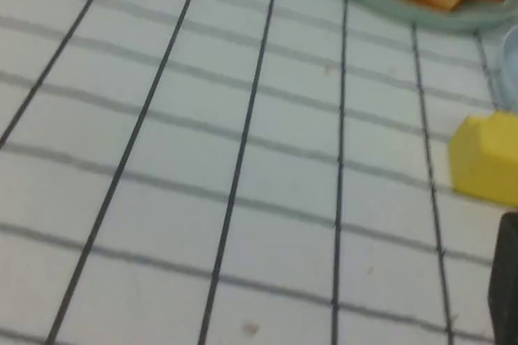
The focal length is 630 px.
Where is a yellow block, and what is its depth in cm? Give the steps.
Pixel: (496, 158)
Opposite edges: (487, 201), (512, 113)
Span in the image = √((512 − 487)² + (201 − 113)²) = 91 px
True span ≈ 4.6 cm
Depth = focal length × true span / span in the image = 630 × 4.6 / 91 = 31.8 cm
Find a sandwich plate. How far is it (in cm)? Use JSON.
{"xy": [515, 51], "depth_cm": 42.6}
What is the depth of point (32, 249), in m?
0.229
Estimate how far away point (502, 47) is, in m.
0.399
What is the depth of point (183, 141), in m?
0.290
